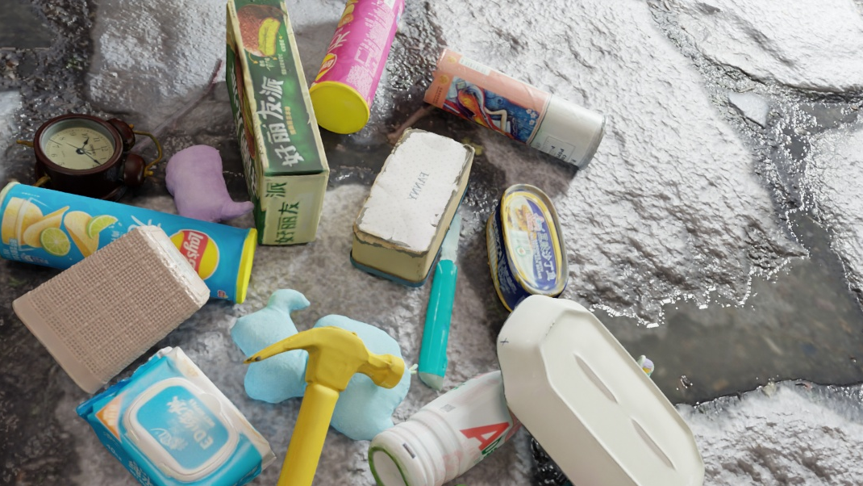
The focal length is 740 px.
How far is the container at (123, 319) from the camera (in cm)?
59.6
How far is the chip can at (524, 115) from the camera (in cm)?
89.6
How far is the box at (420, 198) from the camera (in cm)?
77.6
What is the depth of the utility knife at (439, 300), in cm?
76.2
